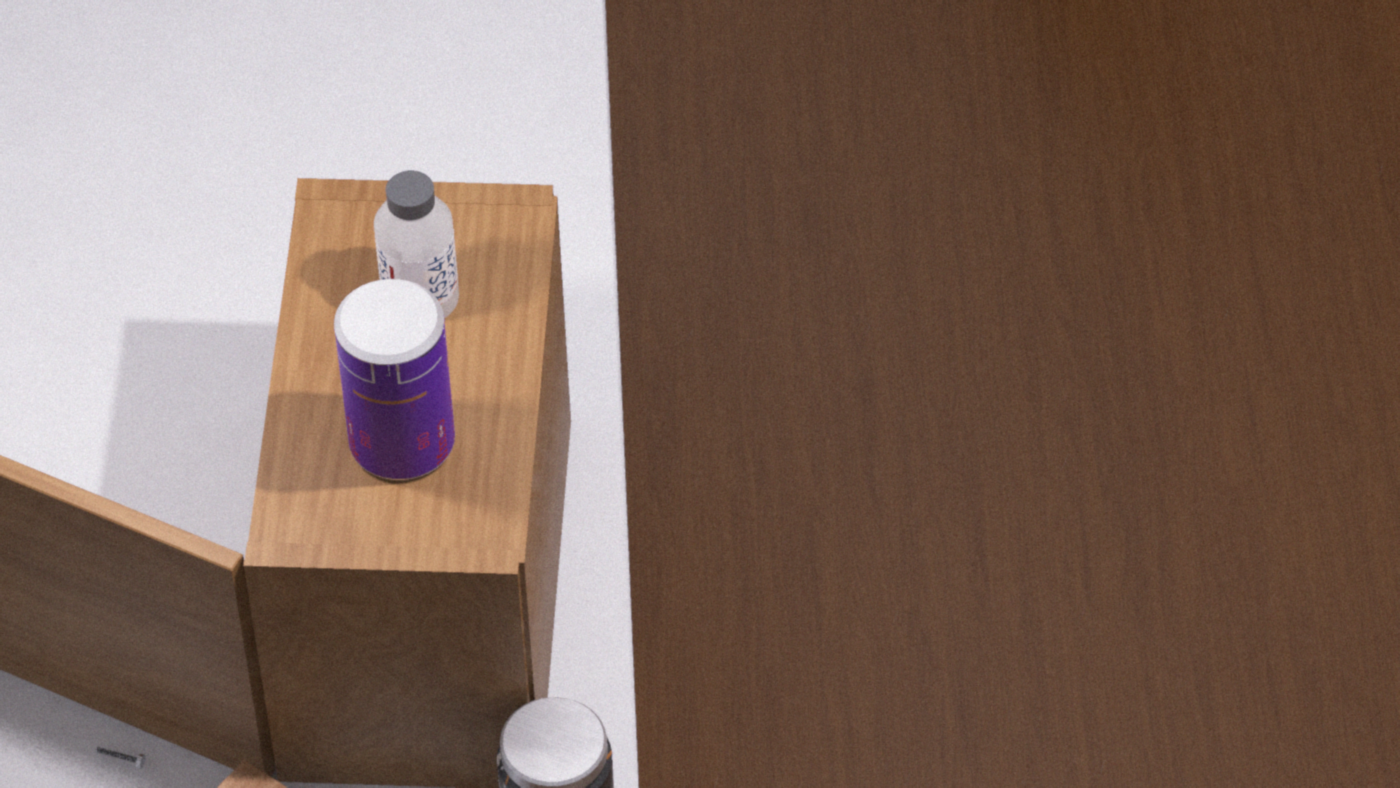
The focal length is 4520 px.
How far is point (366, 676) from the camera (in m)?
2.835
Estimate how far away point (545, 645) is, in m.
2.937
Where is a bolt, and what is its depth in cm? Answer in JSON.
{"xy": [136, 760], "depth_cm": 293.6}
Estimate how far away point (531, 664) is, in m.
2.831
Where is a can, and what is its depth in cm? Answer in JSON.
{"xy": [395, 379], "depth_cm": 270.5}
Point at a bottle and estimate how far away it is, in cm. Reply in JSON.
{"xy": [417, 237], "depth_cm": 280.3}
